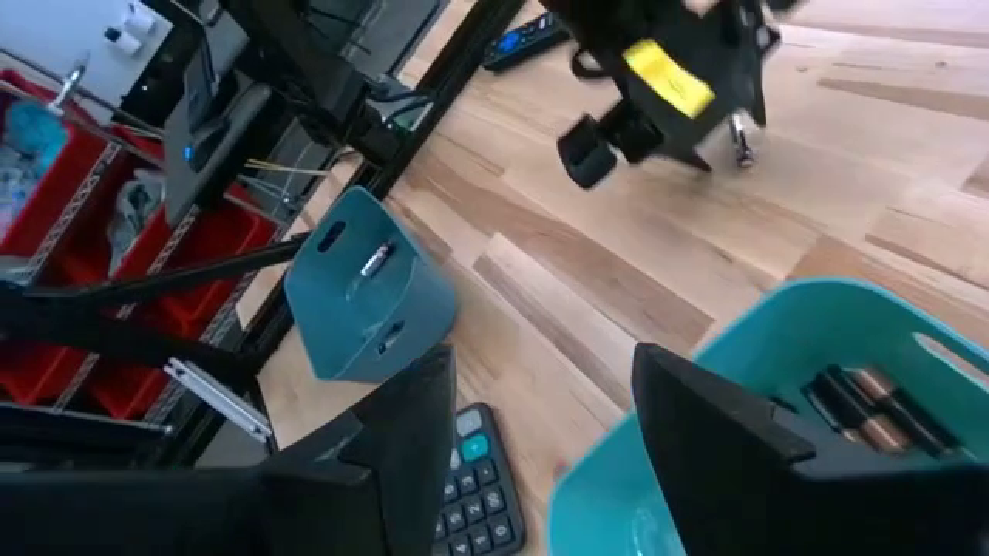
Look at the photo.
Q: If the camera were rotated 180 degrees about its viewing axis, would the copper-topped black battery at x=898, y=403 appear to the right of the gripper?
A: no
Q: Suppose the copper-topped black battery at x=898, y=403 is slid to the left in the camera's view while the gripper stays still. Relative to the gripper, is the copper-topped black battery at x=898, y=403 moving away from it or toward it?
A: toward it
